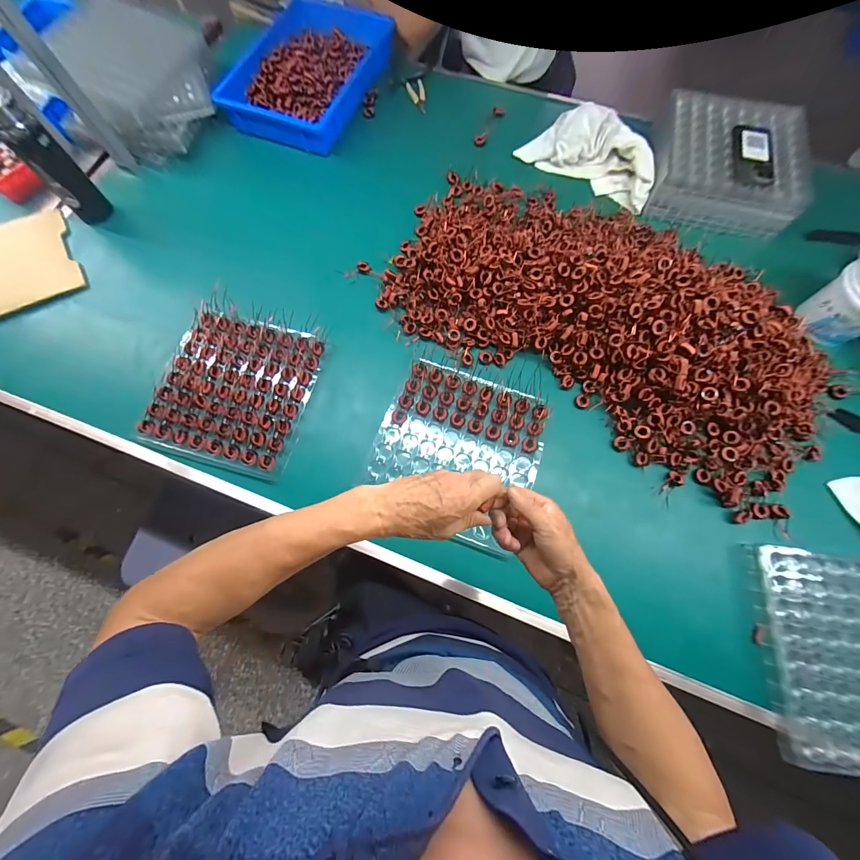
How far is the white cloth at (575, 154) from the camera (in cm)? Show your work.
Edges: (514, 151), (642, 211)
True size ≈ 32.5 cm
Size in the image = √((642 - 514)² + (211 - 151)²) = 141 px
Focal length ≈ 360 px
Depth = focal length · true size / size in the image = 360 · 32.5 / 141 = 83.0 cm
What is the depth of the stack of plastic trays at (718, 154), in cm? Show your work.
Edges: (655, 154), (810, 177)
True size ≈ 34.8 cm
Size in the image = √((810 - 655)² + (177 - 154)²) = 157 px
Depth = focal length · true size / size in the image = 360 · 34.8 / 157 = 79.8 cm
